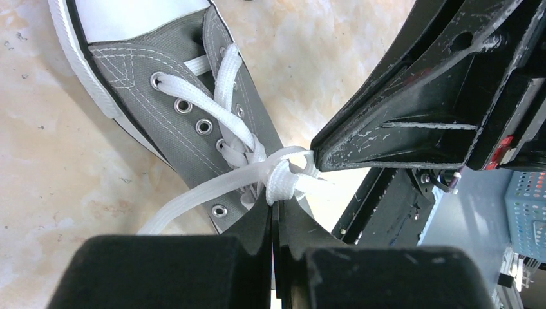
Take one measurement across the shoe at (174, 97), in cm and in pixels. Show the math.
Real size ≈ 8.0 cm
Endpoints: (118, 123), (245, 67)
Size in the image = √((245 - 118)² + (123 - 67)²) = 139 px
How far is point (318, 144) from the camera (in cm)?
14.0
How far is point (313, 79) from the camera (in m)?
0.264
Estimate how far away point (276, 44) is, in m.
0.235
